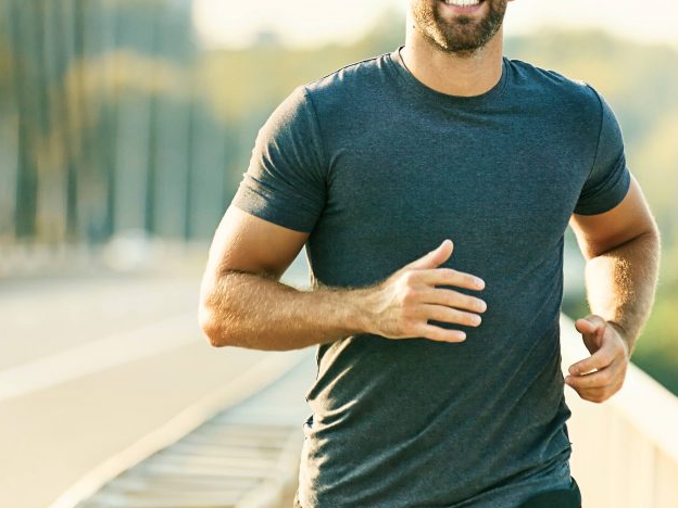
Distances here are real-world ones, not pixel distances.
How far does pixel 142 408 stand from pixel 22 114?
38.8 meters

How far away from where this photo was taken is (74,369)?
19806 millimetres

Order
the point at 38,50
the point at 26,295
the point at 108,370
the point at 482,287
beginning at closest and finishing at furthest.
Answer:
the point at 482,287 → the point at 108,370 → the point at 26,295 → the point at 38,50

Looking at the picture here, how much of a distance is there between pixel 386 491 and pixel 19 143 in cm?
5327

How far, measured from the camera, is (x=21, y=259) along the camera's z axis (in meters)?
50.8

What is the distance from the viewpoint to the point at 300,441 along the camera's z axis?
8.85m

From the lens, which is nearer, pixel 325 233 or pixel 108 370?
pixel 325 233

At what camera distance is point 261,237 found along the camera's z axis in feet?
10.6

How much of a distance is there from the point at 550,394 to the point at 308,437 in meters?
0.47

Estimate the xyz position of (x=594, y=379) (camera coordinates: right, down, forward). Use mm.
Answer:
(482, 236, 3349)

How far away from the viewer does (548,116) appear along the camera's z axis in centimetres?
334

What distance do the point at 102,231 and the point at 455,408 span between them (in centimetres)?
6027

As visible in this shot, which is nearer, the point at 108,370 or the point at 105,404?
the point at 105,404

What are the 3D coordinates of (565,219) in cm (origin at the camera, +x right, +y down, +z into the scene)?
(42, -6, 332)

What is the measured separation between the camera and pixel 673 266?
76.6m

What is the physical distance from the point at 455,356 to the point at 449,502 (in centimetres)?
27

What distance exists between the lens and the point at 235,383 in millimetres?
18830

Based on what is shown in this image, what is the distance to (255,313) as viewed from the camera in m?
3.22

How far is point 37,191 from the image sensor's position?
62.2 metres

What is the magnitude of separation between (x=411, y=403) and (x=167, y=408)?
1301 centimetres

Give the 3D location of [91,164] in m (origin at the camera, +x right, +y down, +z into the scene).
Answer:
(-8.48, -3.07, 60.50)

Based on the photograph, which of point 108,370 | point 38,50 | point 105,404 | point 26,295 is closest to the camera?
point 105,404
